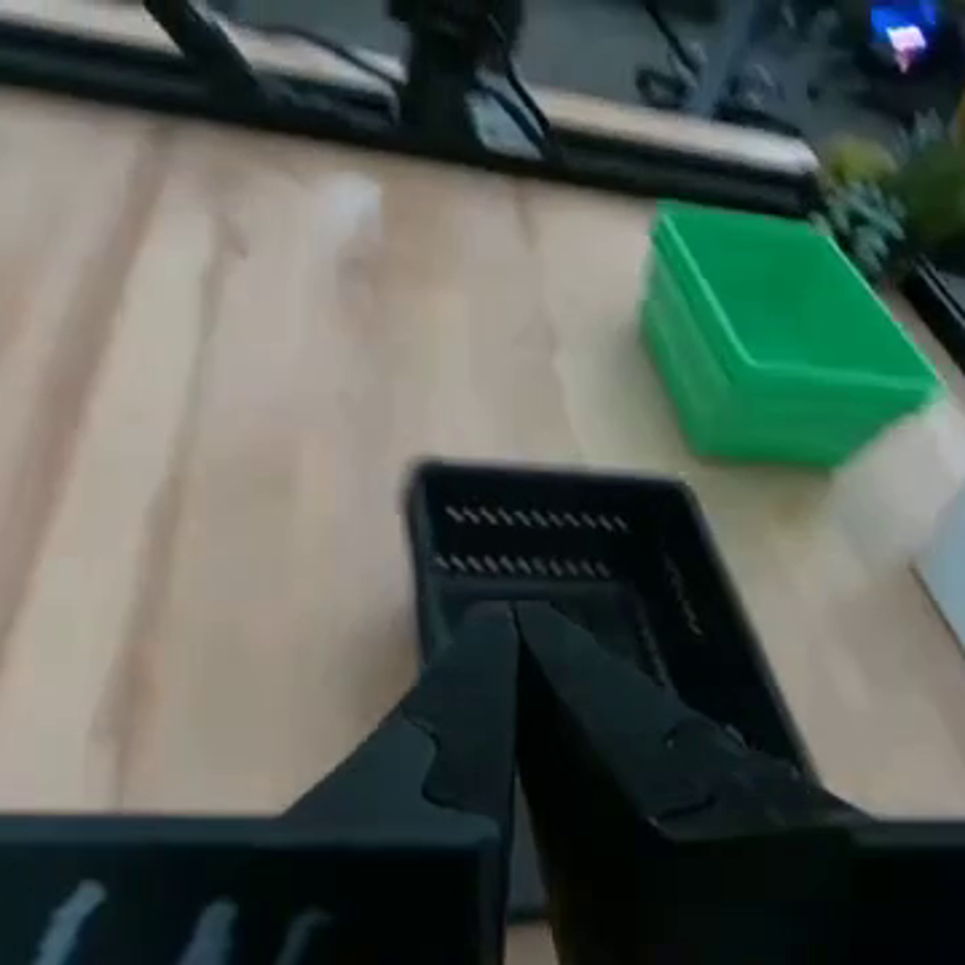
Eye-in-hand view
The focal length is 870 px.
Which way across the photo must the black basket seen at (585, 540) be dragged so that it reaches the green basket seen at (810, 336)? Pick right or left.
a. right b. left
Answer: a
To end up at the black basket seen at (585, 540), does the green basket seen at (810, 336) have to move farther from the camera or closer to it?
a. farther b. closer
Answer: b
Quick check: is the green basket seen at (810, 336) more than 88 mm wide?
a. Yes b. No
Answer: a
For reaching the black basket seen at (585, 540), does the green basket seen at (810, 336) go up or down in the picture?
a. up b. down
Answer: b
